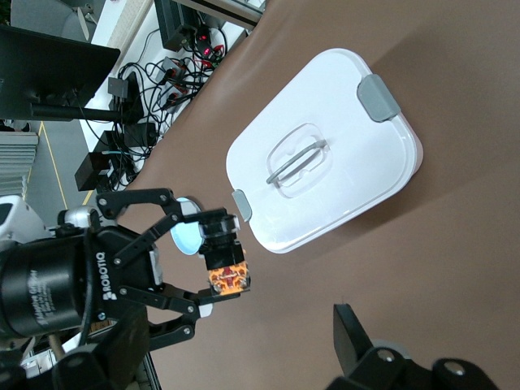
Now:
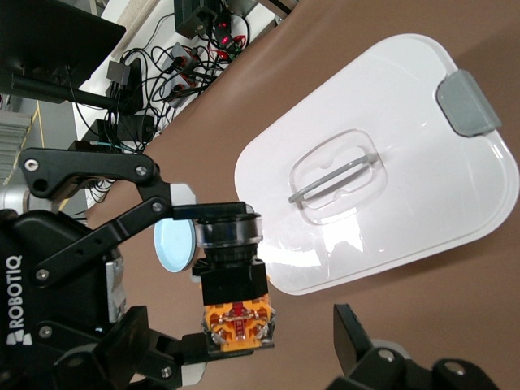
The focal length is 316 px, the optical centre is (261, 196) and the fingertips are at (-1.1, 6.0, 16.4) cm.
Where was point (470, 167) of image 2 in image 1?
[383, 144]
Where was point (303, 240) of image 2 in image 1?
[282, 211]
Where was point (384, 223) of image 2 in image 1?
[335, 190]
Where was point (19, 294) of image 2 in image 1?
[105, 273]
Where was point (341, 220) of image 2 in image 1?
[306, 192]
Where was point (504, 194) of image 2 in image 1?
[405, 160]
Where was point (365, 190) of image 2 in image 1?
[319, 168]
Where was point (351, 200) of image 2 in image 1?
[311, 176]
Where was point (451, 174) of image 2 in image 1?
[372, 150]
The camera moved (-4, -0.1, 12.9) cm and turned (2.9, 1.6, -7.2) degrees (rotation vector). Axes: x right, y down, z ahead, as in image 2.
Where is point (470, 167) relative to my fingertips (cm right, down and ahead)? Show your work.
In image 1: (383, 144)
Lens distortion: small
With the camera's turn undone = (383, 144) rotated by (-2.9, -1.6, 7.2) degrees = (377, 176)
Shift in x = 377 - 470 = -93 px
Pixels from centre = 377 - 261 = 116 px
Depth = (focal length * move right - pixels from centre * move ahead) / shift = (316 * (-4) - 116 * 12.9) / (-93) = (-1264 - 1496.4) / (-93) = -2760.4 / (-93) = 29.7 cm
Right of the camera: about 19.9 cm
Down from the camera: about -2.7 cm
From the fingertips = (right, down, depth) - fingertips = (19.9, -2.7, 29.7) - (-1.1, 6.0, 16.4) = (21.0, -8.7, 13.3) cm
Between the fingers? no
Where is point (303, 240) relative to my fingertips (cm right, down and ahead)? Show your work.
In image 1: (282, 211)
Lens distortion: small
With the camera's turn undone = (282, 211) rotated by (-2.9, -1.6, 7.2) degrees = (270, 229)
Shift in x = 270 - 303 = -33 px
Pixels from centre = 270 - 261 = 9 px
Depth = (focal length * move right - pixels from centre * move ahead) / shift = (316 * (-4) - 9 * 12.9) / (-33) = (-1264 - 116.1) / (-33) = -1380.1 / (-33) = 41.8 cm
Right of the camera = (x - centre x) * depth / focal length = (303 - 261) * 41.8 / 316 = 5.6 cm
Down from the camera = (y - centre y) * depth / focal length = (240 - 196) * 41.8 / 316 = 5.8 cm
From the fingertips = (right, down, depth) - fingertips = (5.6, 5.8, 41.8) - (-1.1, 6.0, 16.4) = (6.7, -0.2, 25.4) cm
Between the fingers? no
